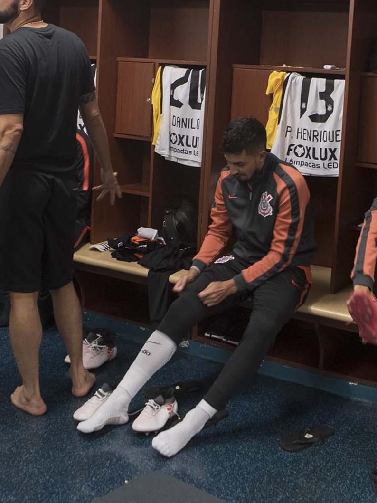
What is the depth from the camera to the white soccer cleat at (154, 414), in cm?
292.2
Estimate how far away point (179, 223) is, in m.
3.84
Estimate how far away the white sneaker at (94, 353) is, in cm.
350.6
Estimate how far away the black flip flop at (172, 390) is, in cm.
322.9
